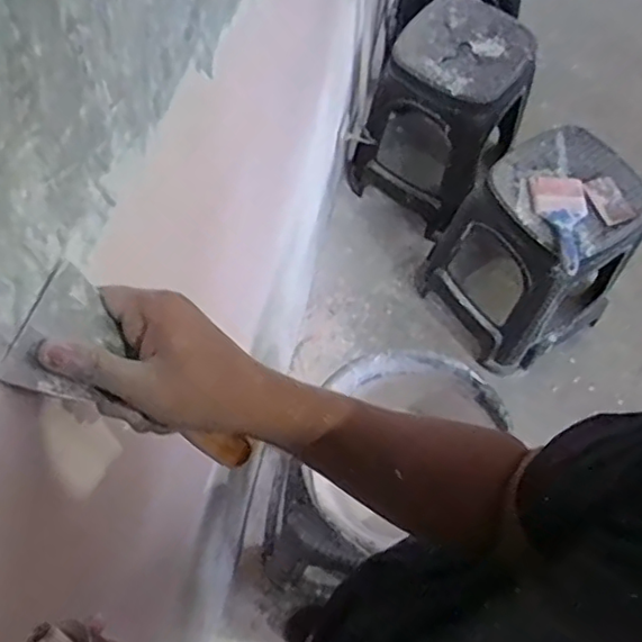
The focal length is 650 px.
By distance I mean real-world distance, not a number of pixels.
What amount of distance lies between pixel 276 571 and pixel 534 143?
107.0 cm

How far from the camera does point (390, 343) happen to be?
5.660ft

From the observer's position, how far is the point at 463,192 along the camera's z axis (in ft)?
5.738

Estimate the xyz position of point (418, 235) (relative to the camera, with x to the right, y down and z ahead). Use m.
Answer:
(0.276, -0.242, 1.870)

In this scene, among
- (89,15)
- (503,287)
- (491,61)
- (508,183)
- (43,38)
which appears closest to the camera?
(43,38)

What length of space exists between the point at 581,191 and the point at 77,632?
130.0cm

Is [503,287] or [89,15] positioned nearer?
[89,15]

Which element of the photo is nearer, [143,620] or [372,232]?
[143,620]

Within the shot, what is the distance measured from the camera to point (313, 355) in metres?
1.679

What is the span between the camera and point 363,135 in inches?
67.09

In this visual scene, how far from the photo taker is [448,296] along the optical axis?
5.415ft

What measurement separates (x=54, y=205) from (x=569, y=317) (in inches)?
63.97

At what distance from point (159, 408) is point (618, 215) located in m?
1.232

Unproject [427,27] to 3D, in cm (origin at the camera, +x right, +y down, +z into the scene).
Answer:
(24.3, -66.9, 151.2)

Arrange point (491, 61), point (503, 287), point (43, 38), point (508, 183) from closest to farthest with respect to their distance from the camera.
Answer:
1. point (43, 38)
2. point (508, 183)
3. point (491, 61)
4. point (503, 287)

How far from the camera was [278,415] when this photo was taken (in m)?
0.383

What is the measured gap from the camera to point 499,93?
4.870 feet

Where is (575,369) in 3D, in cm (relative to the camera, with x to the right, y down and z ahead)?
(65.3, 12.5, 171.2)

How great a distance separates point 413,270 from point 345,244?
0.204 m

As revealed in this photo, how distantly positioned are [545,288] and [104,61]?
114.5 centimetres

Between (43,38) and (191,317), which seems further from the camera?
(191,317)

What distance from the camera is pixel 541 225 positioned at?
130.9 cm

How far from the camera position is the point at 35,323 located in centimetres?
33.7
